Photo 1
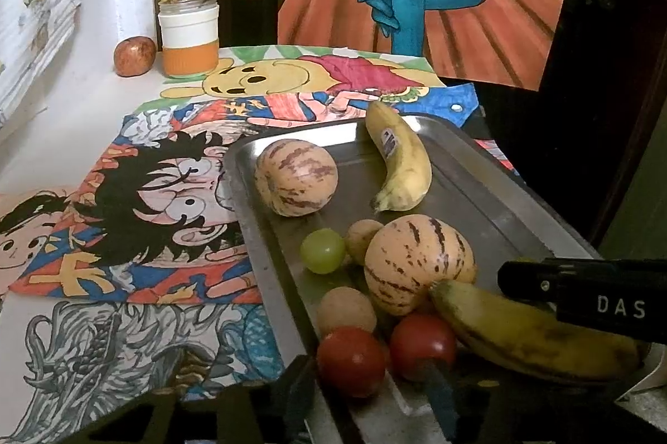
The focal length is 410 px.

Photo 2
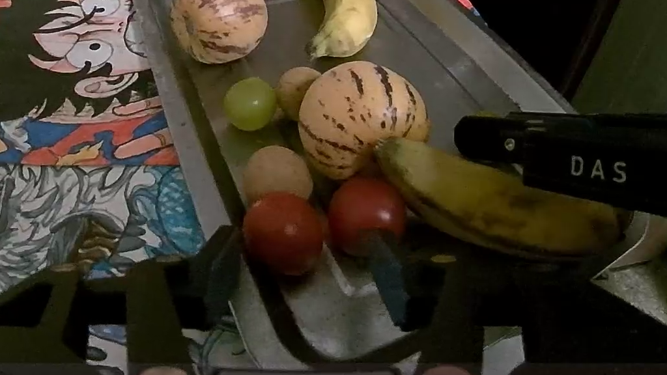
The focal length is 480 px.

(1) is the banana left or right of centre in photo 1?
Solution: Right.
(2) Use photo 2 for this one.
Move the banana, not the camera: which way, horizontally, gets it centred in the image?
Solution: Left.
